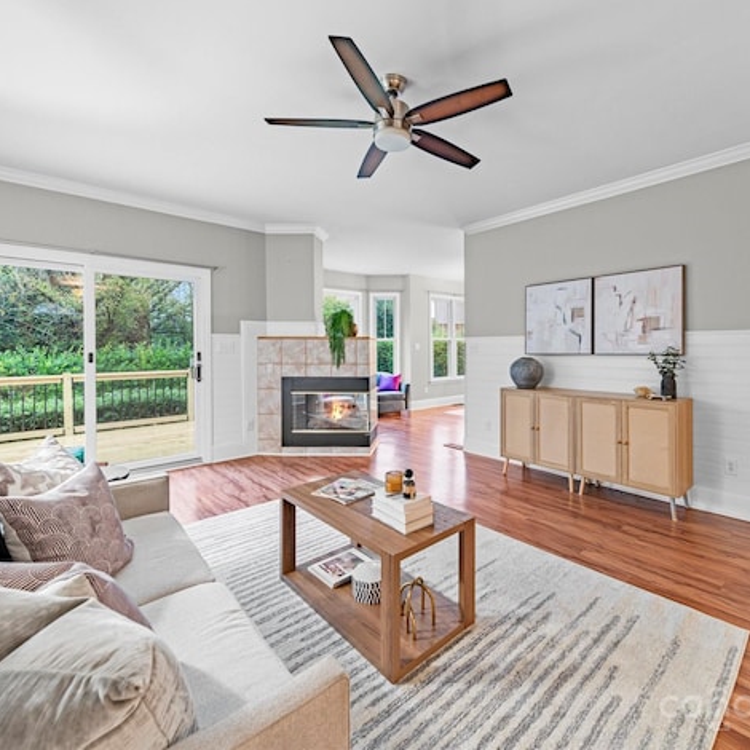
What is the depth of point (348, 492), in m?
2.273
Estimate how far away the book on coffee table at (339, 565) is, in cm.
227.0
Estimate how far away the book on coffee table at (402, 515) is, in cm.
185.6
